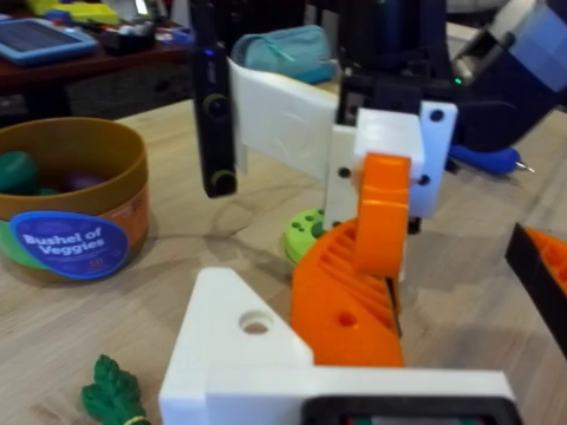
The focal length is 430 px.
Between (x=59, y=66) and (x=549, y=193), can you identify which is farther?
(x=59, y=66)

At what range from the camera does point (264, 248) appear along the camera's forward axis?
434 mm

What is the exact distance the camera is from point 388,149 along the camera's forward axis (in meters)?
0.182

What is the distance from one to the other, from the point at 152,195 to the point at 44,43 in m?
1.047

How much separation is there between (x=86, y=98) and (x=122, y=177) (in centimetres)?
249.7

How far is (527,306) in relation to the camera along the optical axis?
387 millimetres

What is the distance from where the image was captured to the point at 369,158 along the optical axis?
0.576 feet

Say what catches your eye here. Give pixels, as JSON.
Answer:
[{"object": "orange ridged wedge", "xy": [339, 294]}]

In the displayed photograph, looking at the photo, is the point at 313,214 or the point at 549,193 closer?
the point at 313,214

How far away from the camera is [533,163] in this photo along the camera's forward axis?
63.3 centimetres

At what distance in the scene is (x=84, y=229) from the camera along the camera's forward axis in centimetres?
33.9

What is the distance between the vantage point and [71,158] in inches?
16.80

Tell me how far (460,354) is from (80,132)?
1.282ft

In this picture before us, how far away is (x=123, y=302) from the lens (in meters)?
0.367

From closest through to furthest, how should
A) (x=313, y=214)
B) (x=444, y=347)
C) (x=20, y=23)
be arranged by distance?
(x=444, y=347), (x=313, y=214), (x=20, y=23)

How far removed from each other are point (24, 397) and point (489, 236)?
45.2 centimetres

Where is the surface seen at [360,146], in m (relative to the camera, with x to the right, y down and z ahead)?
(0.034, -0.028, 0.185)

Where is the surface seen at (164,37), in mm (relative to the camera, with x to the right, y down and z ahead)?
(-409, -608, 1528)
